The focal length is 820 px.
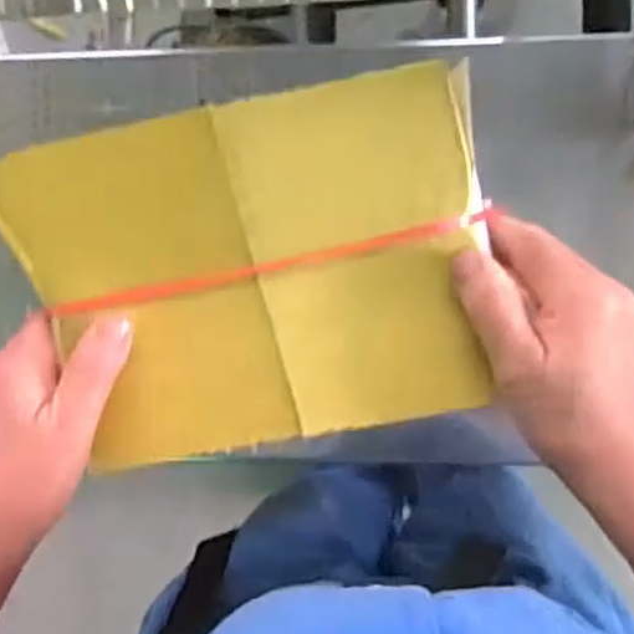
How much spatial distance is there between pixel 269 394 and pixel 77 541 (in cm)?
92.0

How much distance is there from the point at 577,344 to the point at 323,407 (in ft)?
0.394

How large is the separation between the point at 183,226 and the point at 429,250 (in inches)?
4.75

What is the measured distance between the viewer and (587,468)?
0.352 meters

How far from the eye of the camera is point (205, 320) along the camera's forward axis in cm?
39.7

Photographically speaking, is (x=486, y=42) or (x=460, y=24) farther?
(x=460, y=24)

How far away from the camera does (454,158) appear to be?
378 millimetres

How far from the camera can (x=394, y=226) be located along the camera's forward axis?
382 mm

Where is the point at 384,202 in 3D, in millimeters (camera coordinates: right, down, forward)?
(32, -54, 383)

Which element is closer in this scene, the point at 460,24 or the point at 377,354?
the point at 377,354

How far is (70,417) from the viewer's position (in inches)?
14.88

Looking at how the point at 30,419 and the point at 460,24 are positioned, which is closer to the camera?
the point at 30,419

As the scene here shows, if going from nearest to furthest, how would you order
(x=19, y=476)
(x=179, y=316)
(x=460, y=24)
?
1. (x=19, y=476)
2. (x=179, y=316)
3. (x=460, y=24)

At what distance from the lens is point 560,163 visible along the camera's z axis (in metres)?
0.478

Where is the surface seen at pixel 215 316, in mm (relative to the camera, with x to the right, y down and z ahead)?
(-48, 0, 395)

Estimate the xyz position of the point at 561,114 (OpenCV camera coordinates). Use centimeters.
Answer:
(14.2, -11.7, 47.3)

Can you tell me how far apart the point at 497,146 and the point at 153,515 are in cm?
91.8

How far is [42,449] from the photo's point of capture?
1.210 ft

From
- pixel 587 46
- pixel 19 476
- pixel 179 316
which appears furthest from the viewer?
pixel 587 46

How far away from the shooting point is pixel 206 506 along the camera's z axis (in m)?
1.253

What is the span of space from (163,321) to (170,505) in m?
0.900

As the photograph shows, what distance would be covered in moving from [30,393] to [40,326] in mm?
42

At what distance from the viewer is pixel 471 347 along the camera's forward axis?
0.373 meters
